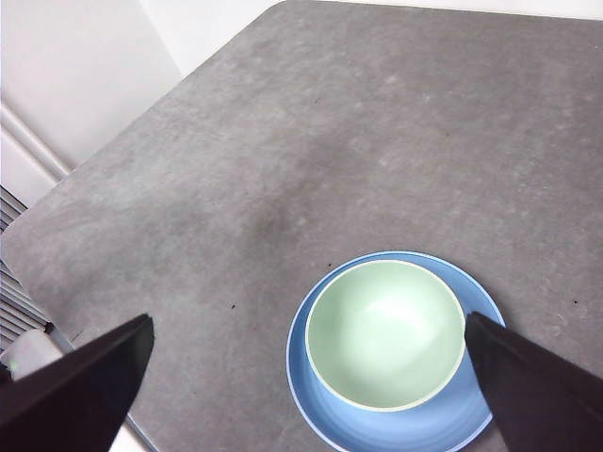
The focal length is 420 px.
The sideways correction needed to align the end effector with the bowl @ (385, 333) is 7.4 centimetres right.
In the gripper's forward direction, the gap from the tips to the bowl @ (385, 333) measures 24.2 centimetres.
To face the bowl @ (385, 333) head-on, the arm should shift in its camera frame down.
